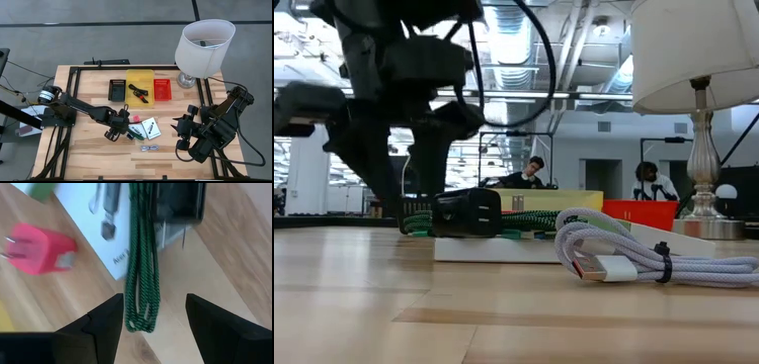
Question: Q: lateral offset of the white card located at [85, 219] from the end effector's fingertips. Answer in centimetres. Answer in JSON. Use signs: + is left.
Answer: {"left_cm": 5.5}

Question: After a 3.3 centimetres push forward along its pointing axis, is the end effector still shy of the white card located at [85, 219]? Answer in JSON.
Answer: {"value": true}

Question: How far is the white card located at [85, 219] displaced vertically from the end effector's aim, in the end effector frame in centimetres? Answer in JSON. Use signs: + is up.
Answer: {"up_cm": 4.9}

